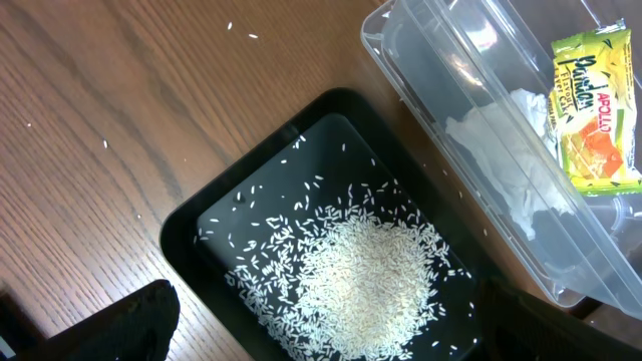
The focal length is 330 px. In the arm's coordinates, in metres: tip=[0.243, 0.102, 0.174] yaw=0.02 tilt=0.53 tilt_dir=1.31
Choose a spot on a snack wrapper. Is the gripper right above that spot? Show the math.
Snack wrapper: at (592, 98)
Spot straight below the gripper: (287, 231)
Error right in the picture ≈ 0.234 m
Error up in the picture ≈ 0.108 m
Picture right, in the arm's axes = (cos(yaw), sin(yaw)) = (cos(0.02), sin(0.02)) = (1.000, 0.020)
Picture up, in the arm's axes = (-sin(yaw), cos(yaw)) = (-0.020, 1.000)
Move = error right · picture right + error up · picture up = 0.234 · (1.000, 0.020) + 0.108 · (-0.020, 1.000) = (0.232, 0.113) m
Goal = tip + move = (0.243, 0.102) + (0.232, 0.113) = (0.475, 0.215) m
Length of the move = √(0.232² + 0.113²) = 0.258 m
Lined up (within 0.02 m)? 0.258 ≥ 0.02, so no
